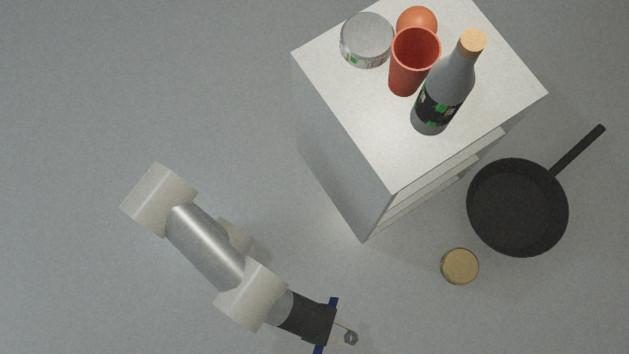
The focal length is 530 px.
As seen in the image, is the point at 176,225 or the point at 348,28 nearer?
the point at 348,28

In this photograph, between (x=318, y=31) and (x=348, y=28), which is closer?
(x=348, y=28)

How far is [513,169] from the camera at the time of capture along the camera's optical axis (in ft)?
4.246

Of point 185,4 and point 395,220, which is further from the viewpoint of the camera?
point 185,4

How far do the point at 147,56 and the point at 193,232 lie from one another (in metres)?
0.654

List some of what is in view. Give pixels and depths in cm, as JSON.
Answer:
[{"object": "can", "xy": [459, 267], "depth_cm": 121.0}, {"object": "pan", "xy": [521, 203], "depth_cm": 128.4}, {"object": "bottle", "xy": [448, 85], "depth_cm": 66.8}]

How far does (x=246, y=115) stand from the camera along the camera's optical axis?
1.344 metres

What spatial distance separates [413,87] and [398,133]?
0.072 m

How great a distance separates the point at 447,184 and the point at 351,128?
0.544 meters

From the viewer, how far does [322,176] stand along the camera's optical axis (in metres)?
1.212

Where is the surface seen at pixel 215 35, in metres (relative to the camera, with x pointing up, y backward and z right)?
(0.372, -1.406, -0.259)

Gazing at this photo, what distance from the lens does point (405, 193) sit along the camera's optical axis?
3.128 feet

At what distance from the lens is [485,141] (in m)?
0.982

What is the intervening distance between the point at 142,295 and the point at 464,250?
2.464 ft

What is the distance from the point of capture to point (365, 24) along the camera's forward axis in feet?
2.718

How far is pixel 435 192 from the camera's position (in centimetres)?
127.9

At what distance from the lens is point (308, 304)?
100.0cm

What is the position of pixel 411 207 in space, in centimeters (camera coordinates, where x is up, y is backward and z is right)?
(-7.3, -126.8, 23.2)
